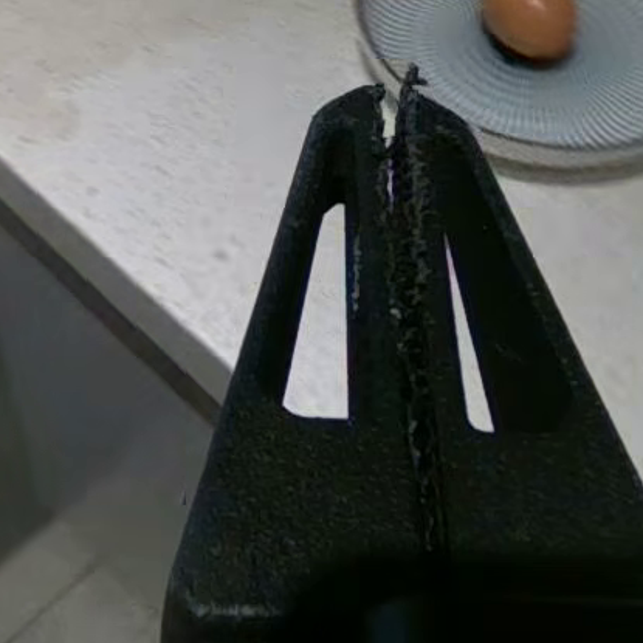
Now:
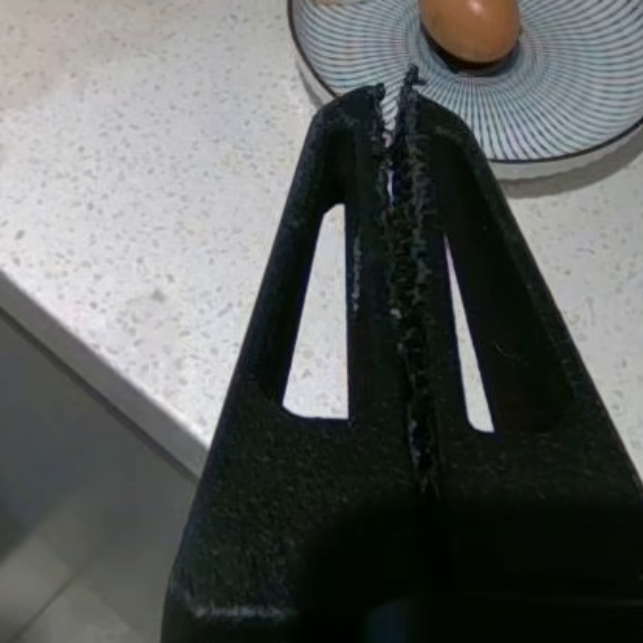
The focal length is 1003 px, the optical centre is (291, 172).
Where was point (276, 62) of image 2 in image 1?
[340, 48]
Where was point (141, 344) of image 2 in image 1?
[203, 299]
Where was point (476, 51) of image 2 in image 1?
[533, 46]
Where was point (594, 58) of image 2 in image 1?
out of view
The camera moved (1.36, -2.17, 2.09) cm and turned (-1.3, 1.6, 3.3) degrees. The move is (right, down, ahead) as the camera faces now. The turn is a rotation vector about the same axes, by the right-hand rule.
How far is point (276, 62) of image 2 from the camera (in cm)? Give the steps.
Same point in image 1: (340, 48)
Lens distortion: small
With the camera's turn undone = (340, 48) rotated by (1.3, -1.6, -3.3) degrees = (304, 23)
Shift in y = 23 - 62 = -39 px
Pixels from centre = 23 - 172 = -149 px
Depth = (focal length * move down - pixels from centre * move ahead) / shift = (1003 * (-2.17) - (-149) * 2.09) / (-39) = (-2176.51 - (-311.41)) / (-39) = -1865.1 / (-39) = 47.8 cm
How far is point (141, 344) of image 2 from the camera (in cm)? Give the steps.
Same point in image 1: (203, 299)
Lens distortion: small
With the camera's turn undone = (203, 299) rotated by (1.3, -1.6, -3.3) degrees = (182, 282)
Shift in y = 282 - 344 = -62 px
Pixels from centre = 282 - 172 = 110 px
Depth = (focal length * move down - pixels from centre * move ahead) / shift = (1003 * (-2.17) - 110 * 2.09) / (-62) = (-2176.51 - 229.9) / (-62) = -2406.41 / (-62) = 38.8 cm
